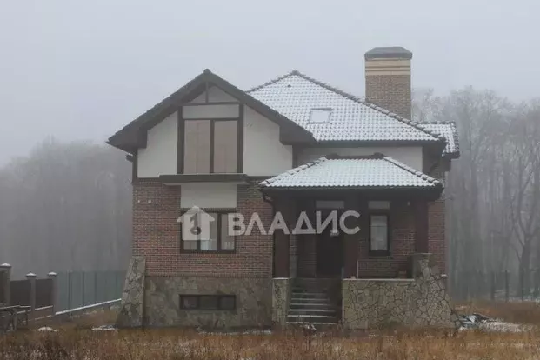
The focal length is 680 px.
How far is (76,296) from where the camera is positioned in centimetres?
3437

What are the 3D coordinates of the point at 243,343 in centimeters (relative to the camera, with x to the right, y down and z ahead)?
(-53, 320, 1311)

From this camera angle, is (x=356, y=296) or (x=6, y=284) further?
(x=6, y=284)

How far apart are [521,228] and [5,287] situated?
3818 centimetres

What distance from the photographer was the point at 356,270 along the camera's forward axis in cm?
1849

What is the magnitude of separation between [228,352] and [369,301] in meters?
7.16

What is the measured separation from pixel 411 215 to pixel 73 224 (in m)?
48.9

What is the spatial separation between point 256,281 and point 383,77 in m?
9.63

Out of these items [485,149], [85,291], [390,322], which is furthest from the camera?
[485,149]

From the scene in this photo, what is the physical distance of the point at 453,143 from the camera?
23552mm

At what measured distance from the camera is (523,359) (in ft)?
34.9

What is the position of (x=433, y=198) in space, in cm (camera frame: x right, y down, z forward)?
(463, 54, 1924)

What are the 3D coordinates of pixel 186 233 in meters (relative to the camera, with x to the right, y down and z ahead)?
(-2.55, 1.64, 20.62)

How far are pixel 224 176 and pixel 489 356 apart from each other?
1069 centimetres

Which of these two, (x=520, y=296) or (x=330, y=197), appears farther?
(x=520, y=296)

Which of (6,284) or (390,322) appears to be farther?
(6,284)

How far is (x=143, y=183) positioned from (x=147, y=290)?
10.8ft

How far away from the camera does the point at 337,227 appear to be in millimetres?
20703

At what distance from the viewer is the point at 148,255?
2070 cm

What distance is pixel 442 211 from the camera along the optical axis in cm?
2374

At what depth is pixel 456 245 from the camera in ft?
165

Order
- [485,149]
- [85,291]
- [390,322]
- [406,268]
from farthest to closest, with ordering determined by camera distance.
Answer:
[485,149] > [85,291] > [406,268] > [390,322]

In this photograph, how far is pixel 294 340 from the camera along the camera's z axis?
13.1 m
